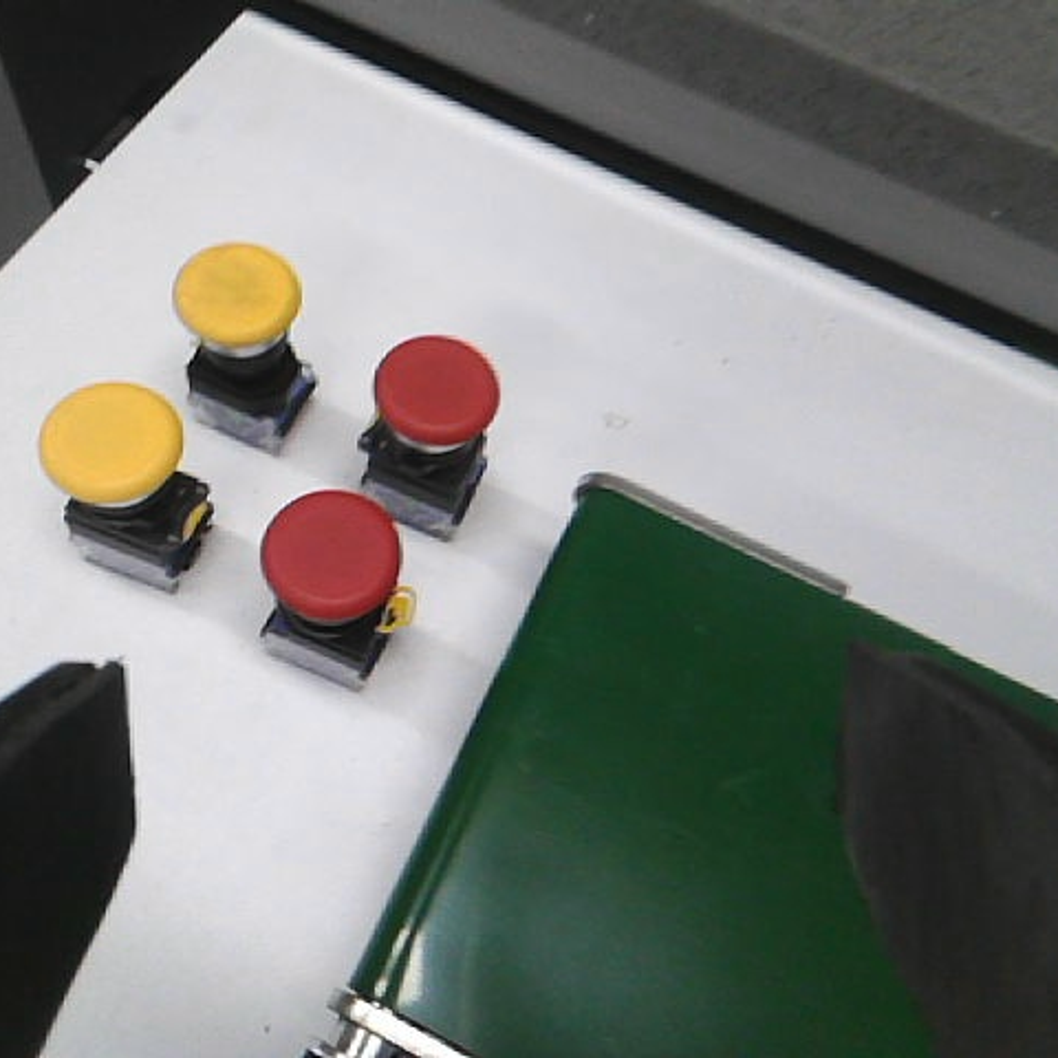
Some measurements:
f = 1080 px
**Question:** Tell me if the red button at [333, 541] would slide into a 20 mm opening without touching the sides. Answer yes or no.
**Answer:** no

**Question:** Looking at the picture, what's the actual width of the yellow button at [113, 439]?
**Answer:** about 37 mm

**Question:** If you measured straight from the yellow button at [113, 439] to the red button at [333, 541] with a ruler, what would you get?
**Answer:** about 67 mm

